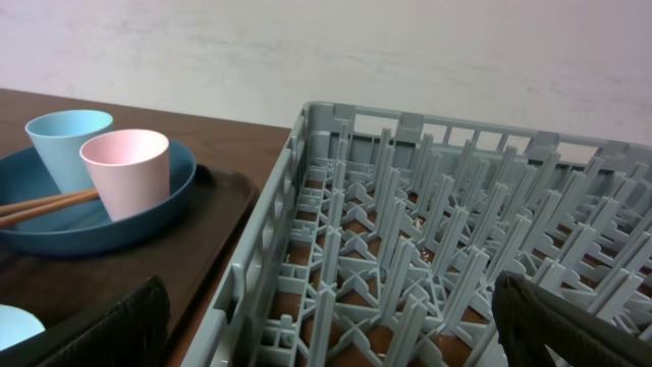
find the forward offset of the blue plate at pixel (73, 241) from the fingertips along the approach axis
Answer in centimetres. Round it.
That'd be 16 cm.
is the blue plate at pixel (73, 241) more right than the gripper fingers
nope
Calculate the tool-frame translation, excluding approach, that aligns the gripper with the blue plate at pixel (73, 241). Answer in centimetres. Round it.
Shift 21 cm left and 9 cm down.
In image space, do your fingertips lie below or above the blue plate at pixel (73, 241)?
In the shot, the fingertips are below the blue plate at pixel (73, 241).
